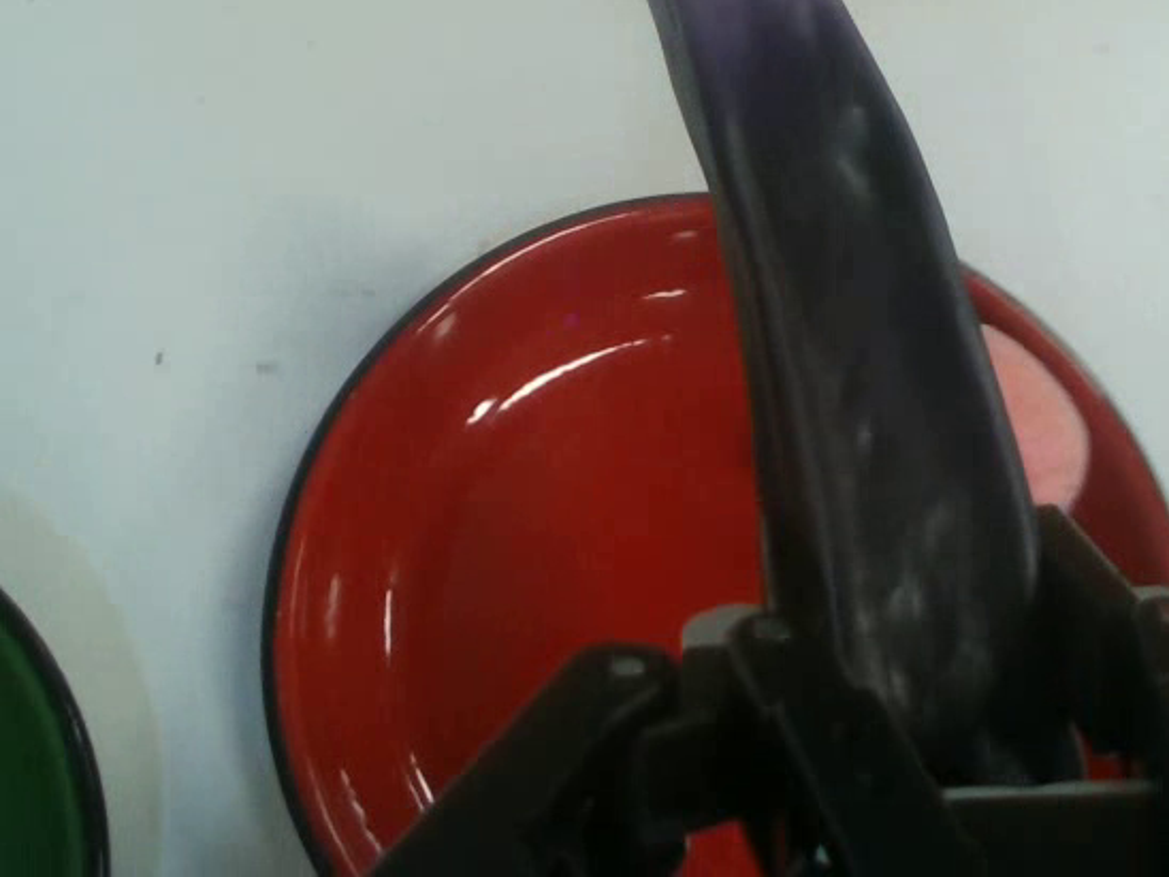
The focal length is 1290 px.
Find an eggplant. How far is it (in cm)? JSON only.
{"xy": [854, 389], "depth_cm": 16.9}
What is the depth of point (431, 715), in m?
0.344
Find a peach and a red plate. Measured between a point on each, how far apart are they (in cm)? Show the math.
Peach: at (1035, 419), depth ≈ 35.6 cm
Red plate: at (515, 534), depth ≈ 36.8 cm
Gap across the image ≈ 14.9 cm
Depth gap = 36.8 − 35.6 = 1.2 cm
Straight-line distance = √(gap across the image² + depth gap²) = √(14.9² + 1.2²) = 14.9 cm
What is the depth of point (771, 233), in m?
0.175
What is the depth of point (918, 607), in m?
0.160
